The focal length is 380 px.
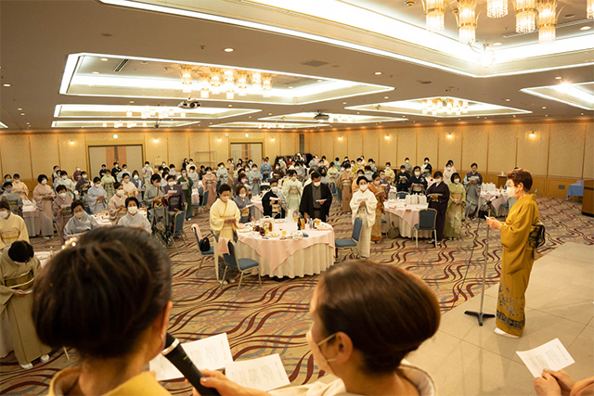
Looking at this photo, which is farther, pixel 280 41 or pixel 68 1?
pixel 280 41

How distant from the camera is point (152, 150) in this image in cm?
2264

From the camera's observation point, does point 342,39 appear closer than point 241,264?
Yes

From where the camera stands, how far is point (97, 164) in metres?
21.4

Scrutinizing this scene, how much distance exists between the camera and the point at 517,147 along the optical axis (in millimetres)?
18688

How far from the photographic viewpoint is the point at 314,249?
6.88 m

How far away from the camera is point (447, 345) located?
4.51 meters

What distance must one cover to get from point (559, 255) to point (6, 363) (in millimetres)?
9750

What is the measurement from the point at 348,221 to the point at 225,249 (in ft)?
21.1

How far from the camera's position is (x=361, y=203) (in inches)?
322

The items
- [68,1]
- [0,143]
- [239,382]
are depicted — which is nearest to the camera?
[239,382]

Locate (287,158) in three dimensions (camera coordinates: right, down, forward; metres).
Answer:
(-0.71, -2.90, 27.25)

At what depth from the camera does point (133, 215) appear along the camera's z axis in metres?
7.31

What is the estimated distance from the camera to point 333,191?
16.1 m

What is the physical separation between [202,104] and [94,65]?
327 cm

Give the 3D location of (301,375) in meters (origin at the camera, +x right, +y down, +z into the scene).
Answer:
(0.04, 1.88, 3.98)

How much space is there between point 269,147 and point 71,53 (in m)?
22.8

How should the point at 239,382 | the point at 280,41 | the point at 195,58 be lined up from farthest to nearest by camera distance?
the point at 195,58 → the point at 280,41 → the point at 239,382

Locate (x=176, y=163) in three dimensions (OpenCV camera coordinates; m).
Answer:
(-7.58, -2.17, 23.66)

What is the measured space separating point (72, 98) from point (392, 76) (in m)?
7.84

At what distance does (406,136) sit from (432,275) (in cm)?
1744

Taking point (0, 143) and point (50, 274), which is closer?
point (50, 274)

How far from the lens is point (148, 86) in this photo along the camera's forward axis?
10.4 meters
